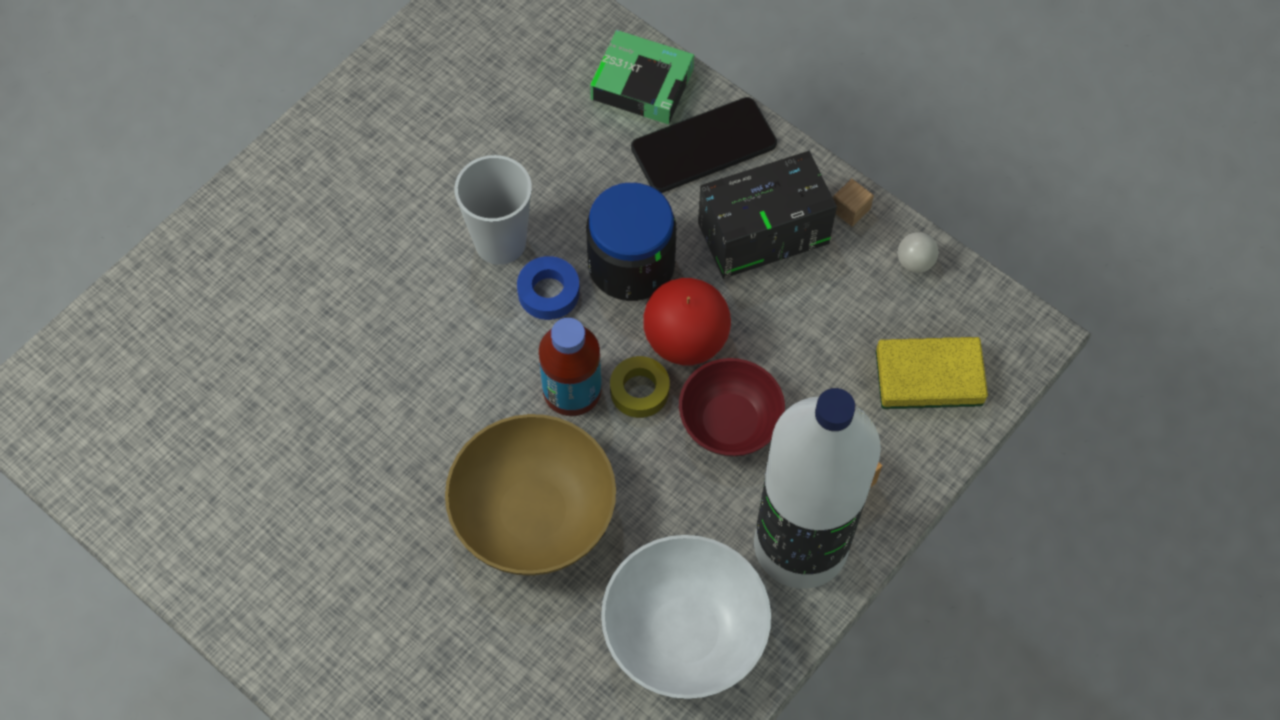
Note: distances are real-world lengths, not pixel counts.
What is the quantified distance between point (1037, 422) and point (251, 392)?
1.128 m

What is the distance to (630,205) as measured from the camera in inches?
66.12

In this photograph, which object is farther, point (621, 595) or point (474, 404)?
point (474, 404)

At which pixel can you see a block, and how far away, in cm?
(852, 202), 175.8 cm

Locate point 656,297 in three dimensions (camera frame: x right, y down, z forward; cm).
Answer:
(1.6, -5.9, 166.9)

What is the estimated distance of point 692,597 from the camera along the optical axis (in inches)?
63.17

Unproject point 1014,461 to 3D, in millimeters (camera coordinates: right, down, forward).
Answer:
(498, 135, 2339)

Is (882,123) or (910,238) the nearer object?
(910,238)

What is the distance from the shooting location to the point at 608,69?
182.7 centimetres

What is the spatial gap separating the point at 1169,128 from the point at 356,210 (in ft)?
4.366

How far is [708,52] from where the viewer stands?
2624mm

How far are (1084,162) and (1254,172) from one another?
9.60 inches

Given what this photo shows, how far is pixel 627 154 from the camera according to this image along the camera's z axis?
181.6cm

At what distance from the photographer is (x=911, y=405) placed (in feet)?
5.525

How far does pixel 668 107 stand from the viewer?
5.929 ft

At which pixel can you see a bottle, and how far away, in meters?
(570, 368), 1.605 meters

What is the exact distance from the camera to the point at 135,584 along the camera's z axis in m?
1.612

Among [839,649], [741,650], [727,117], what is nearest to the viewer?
[741,650]

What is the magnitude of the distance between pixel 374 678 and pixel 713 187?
56.5cm
